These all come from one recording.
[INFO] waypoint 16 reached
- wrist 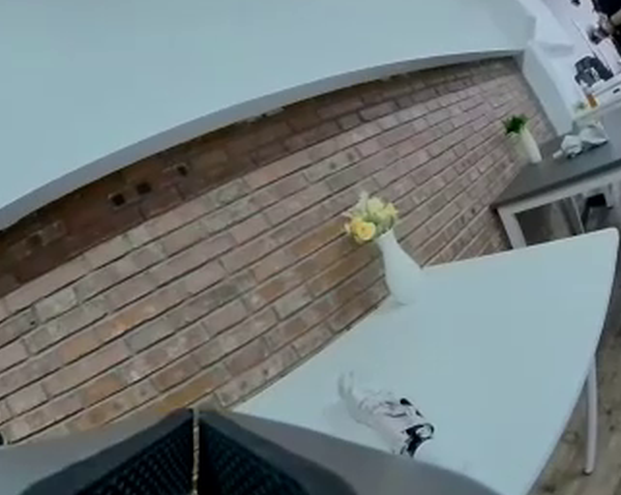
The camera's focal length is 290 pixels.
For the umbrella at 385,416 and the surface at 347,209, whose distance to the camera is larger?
the surface at 347,209
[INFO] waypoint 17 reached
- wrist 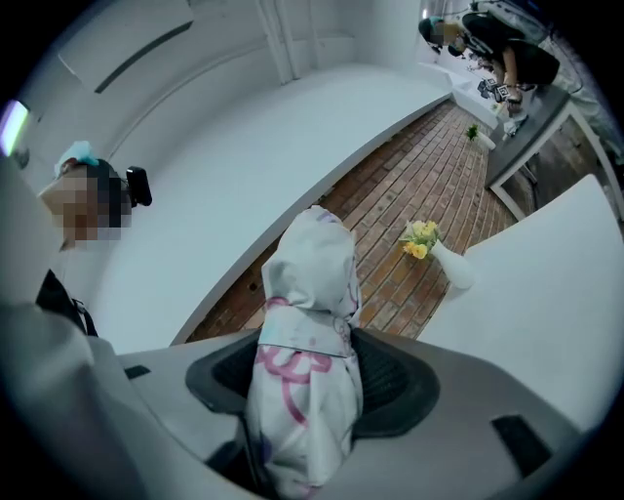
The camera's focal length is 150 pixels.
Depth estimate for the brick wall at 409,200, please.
around 61.0 cm
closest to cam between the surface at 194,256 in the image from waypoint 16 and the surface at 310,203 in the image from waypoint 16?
the surface at 194,256 in the image from waypoint 16
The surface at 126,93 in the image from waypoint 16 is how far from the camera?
around 55.3 cm
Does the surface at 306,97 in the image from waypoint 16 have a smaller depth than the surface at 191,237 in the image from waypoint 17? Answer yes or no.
no
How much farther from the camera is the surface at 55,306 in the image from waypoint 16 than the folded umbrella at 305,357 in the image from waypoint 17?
42.2 cm
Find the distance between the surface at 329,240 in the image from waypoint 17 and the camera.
around 10.2 cm
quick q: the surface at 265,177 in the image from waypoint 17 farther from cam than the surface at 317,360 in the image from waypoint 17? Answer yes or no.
yes
